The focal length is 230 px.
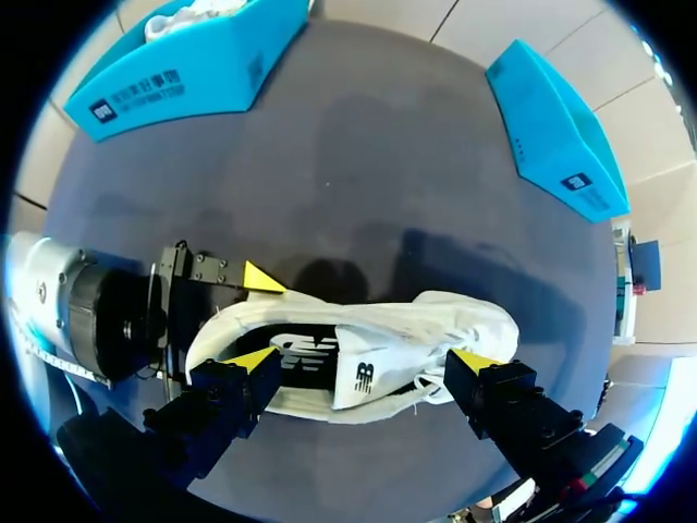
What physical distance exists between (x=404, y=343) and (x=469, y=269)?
6.52 inches

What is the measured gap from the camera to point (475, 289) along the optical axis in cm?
25.2

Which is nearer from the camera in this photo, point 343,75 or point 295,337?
point 295,337

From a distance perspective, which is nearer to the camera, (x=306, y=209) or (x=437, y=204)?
(x=306, y=209)

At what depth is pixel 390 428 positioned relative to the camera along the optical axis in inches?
8.40

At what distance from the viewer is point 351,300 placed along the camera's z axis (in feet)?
0.71

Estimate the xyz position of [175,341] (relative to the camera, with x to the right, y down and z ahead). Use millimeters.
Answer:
(-143, 56, 124)

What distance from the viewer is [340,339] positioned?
0.388 ft

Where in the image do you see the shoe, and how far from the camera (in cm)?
(358, 349), 11.8 cm

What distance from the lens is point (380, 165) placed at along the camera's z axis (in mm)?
238

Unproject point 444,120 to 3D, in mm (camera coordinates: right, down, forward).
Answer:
(118, -215, 270)

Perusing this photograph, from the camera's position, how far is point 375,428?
210 millimetres

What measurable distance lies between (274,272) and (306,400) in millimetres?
119

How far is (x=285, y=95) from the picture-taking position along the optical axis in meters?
0.22

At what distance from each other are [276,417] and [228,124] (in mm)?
336

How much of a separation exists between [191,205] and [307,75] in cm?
23.1

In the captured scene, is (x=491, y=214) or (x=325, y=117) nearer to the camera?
(x=325, y=117)

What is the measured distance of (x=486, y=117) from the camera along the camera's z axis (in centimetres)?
29.6
